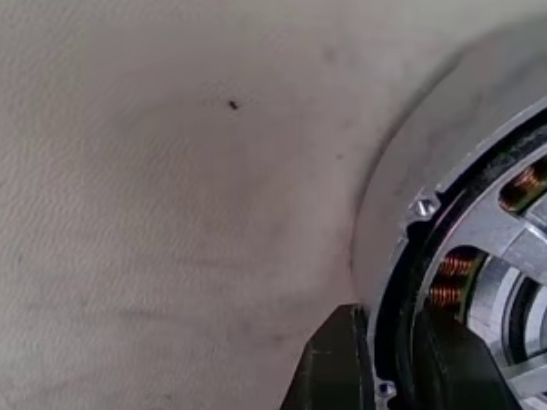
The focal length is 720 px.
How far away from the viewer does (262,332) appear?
0.126m

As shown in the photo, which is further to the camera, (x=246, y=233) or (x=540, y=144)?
(x=246, y=233)

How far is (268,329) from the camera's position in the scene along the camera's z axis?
126mm

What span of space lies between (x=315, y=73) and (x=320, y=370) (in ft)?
0.161

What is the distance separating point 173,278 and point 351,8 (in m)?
0.050

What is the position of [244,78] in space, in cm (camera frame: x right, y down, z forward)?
(-0.4, -1.8, 10.7)

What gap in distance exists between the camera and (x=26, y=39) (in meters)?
0.096

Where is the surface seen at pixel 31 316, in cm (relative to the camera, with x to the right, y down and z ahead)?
(-3.7, 1.7, 11.2)

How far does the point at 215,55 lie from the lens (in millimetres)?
104

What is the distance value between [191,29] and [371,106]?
31mm

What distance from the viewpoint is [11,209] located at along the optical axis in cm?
10.4

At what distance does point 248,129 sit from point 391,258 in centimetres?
3.2

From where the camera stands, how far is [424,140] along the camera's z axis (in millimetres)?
98

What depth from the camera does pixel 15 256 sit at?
10.7 cm

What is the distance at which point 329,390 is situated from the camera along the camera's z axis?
3.01 inches

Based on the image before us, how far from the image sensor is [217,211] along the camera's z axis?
0.113 meters

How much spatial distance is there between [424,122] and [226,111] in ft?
0.096

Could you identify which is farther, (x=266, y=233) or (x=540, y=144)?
(x=266, y=233)

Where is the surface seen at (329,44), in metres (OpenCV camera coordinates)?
(0.009, -0.024, 0.109)

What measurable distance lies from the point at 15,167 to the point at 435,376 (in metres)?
0.063
